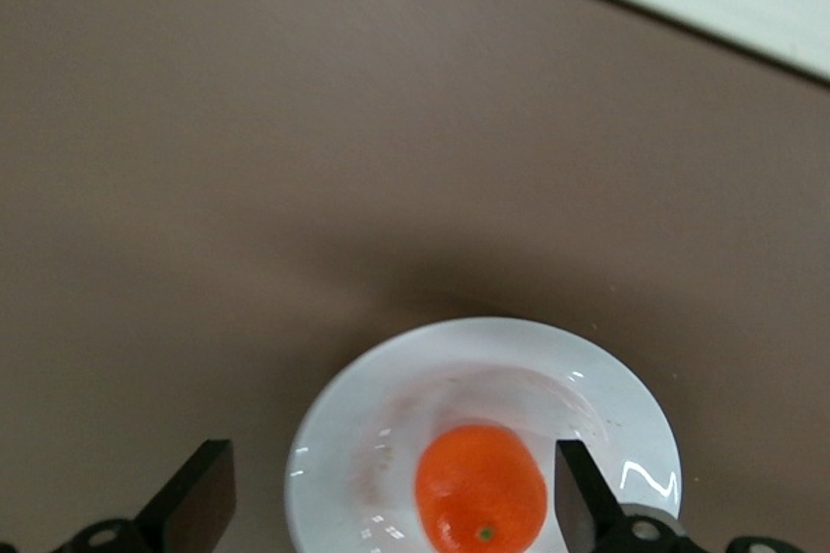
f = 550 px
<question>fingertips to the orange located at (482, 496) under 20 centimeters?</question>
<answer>yes</answer>
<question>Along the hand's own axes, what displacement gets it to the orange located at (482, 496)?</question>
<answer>3.7 centimeters to the right, 7.9 centimeters down, 11.2 centimeters forward</answer>
